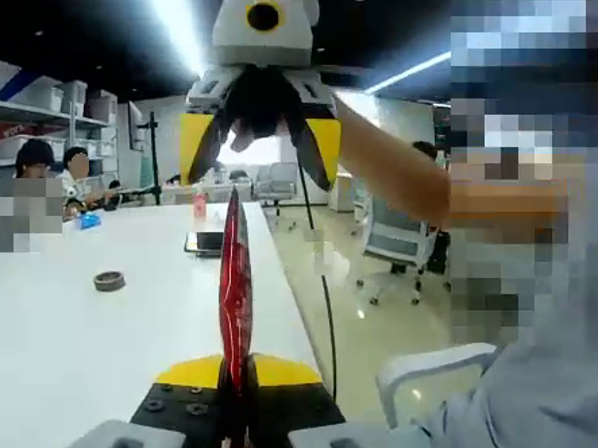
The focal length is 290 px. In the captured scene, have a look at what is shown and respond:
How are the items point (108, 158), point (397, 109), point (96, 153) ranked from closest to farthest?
point (96, 153) → point (108, 158) → point (397, 109)

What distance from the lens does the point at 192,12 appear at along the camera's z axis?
219.5cm

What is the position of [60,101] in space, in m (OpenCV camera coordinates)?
(-2.709, -1.477, 2.224)

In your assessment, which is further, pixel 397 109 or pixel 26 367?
pixel 397 109

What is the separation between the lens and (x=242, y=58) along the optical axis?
19.1 cm

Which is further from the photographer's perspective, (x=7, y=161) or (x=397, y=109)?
(x=397, y=109)

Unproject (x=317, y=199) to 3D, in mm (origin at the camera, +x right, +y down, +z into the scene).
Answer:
(365, -475, 5456)

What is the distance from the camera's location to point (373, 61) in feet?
12.587

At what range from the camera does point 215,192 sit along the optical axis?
128.73 inches

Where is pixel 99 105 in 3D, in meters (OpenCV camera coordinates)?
(-3.035, -1.897, 3.373)

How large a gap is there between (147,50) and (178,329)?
377.3 centimetres

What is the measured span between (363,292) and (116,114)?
15.636ft

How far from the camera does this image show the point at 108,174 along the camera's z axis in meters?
3.789

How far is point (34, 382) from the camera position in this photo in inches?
8.86

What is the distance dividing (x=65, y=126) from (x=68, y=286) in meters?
3.312

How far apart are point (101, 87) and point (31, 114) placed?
6.848 ft

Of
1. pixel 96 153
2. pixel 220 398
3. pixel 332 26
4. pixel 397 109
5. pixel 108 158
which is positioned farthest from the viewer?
pixel 397 109

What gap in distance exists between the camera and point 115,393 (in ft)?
0.882

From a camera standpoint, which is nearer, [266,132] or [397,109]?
[266,132]

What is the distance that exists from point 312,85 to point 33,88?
12.874 feet

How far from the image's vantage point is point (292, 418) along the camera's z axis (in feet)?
0.206

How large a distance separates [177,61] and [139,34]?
3.424 ft

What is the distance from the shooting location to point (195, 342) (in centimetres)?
41.6
